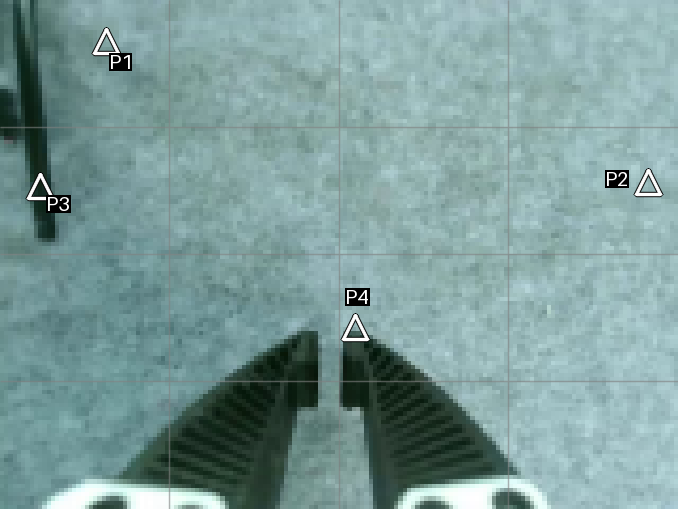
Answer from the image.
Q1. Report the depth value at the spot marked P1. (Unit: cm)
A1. Maybe 14.2 cm.

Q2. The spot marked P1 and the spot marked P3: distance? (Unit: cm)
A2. I'd say 4.7 cm.

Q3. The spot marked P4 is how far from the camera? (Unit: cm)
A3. I'd estimate 13.5 cm.

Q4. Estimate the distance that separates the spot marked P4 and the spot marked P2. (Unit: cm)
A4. roughly 9.8 cm

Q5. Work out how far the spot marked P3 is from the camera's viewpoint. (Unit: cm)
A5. 13.1 cm.

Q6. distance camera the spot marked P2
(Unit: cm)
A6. Somewhere near 14.3 cm.

